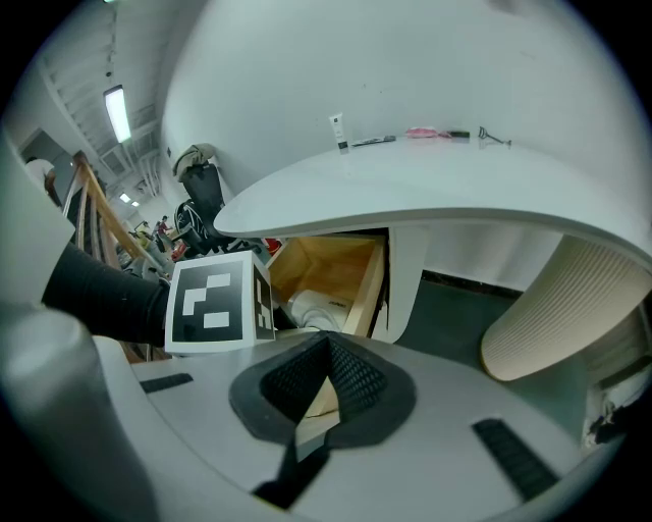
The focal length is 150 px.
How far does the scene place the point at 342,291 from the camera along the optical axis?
0.331 meters

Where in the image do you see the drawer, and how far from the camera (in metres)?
(336,261), 0.367 metres

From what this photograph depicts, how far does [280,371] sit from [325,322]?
0.523 feet

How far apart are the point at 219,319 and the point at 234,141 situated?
3.947ft

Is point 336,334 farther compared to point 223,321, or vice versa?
point 336,334

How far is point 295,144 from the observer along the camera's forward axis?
0.651 meters

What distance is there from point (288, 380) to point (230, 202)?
1.212 ft

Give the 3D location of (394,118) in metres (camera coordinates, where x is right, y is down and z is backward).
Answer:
(0.229, -0.460, -0.395)

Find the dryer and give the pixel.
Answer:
(317, 308)

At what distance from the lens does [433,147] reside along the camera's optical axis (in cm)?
23.0

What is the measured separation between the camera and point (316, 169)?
27.5 centimetres

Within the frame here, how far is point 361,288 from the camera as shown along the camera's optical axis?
0.680 feet

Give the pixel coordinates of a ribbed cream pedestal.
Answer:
[559,306]

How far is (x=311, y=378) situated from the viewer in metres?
0.077

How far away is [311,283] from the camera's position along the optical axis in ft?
1.232

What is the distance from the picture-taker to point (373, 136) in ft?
1.555

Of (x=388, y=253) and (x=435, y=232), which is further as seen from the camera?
(x=435, y=232)

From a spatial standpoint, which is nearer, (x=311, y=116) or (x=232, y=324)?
(x=232, y=324)

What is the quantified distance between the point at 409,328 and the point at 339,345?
75.9 centimetres

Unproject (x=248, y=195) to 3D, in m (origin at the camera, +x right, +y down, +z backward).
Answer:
(-0.170, -0.127, -0.299)
